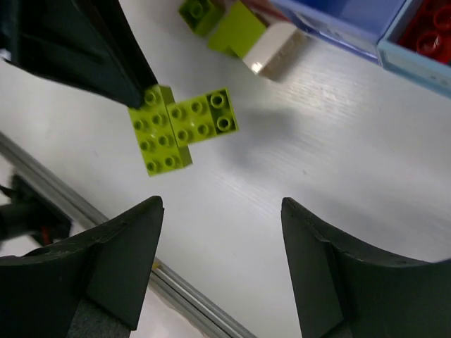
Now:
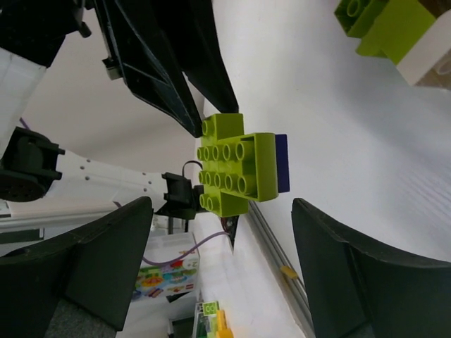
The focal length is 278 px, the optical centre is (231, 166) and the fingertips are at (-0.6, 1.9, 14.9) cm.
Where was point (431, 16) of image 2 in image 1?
[263, 26]
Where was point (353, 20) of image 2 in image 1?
[197, 20]
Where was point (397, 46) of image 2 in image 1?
[241, 44]
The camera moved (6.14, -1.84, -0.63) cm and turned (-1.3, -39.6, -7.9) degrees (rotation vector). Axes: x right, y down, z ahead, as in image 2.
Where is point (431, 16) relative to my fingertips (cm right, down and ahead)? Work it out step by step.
In image 1: (263, 26)
Lens distortion: small
Corrected for the turn = (263, 26) rotated by (1.3, 39.6, 7.9) degrees = (559, -26)
Parallax in x = 559 - 431 = 128 px
Pixels from centre = 559 - 231 = 328 px
Depth = (focal length × move right - pixels from centre × move ahead) / parallax = (278 × 6.14 - 328 × (-0.63)) / 128 = (1706.92 - (-206.64)) / 128 = 1913.56 / 128 = 14.9 cm
Right of the camera ≈ 10.9 cm
Down from the camera ≈ -8.1 cm
Offset = (right, down, depth) - fingertips = (10.9, -8.1, 14.9) - (-0.6, 1.9, 14.9) = (11.5, -10.0, 0.0) cm
Would closing now pinch that exact spot? no
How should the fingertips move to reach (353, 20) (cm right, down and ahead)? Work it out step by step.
In image 1: (197, 20)
Lens distortion: small
Corrected for the turn = (197, 20) rotated by (1.3, 39.6, 7.9) degrees = (438, -9)
Parallax in x = 438 - 353 = 85 px
Pixels from centre = 438 - 231 = 207 px
Depth = (focal length × move right - pixels from centre × move ahead) / parallax = (278 × 6.14 - 207 × (-0.63)) / 85 = (1706.92 - (-130.41)) / 85 = 1837.33 / 85 = 21.6 cm
Right of the camera ≈ 9.6 cm
Down from the camera ≈ -11.6 cm
Offset = (right, down, depth) - fingertips = (9.6, -11.6, 21.6) - (-0.6, 1.9, 14.9) = (10.2, -13.5, 6.7) cm
Would closing now pinch that exact spot? no
